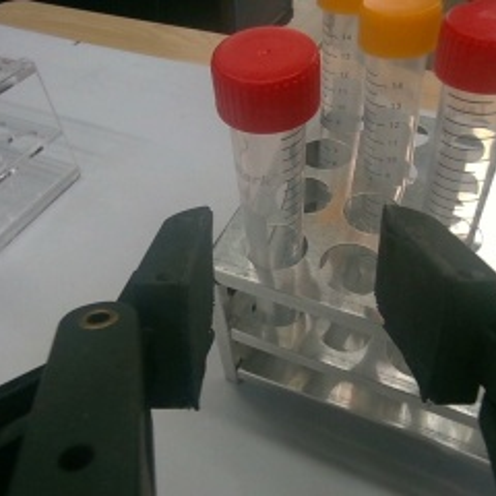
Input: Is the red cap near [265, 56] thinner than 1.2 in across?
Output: yes
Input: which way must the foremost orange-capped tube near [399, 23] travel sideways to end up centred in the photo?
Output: left
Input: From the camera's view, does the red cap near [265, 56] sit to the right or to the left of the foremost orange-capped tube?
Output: left
